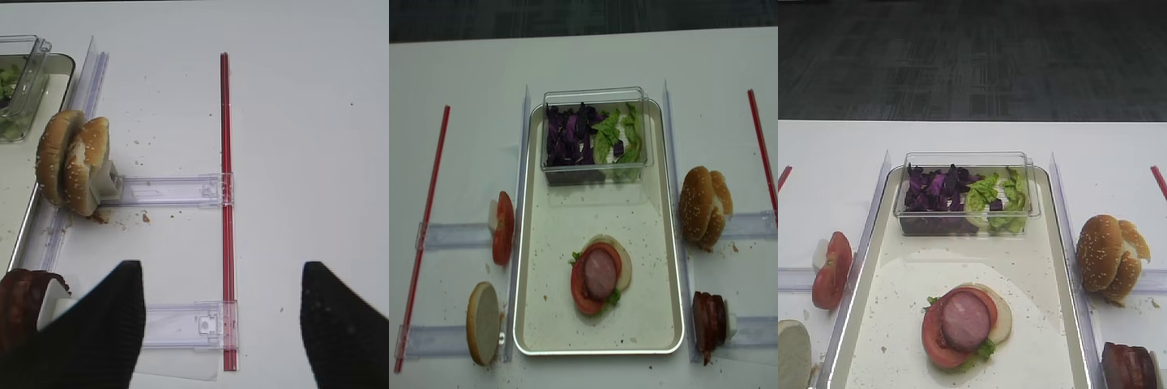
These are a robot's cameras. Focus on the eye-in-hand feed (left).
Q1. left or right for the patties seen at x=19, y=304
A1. left

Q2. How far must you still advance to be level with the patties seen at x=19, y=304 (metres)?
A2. 0.127 meters

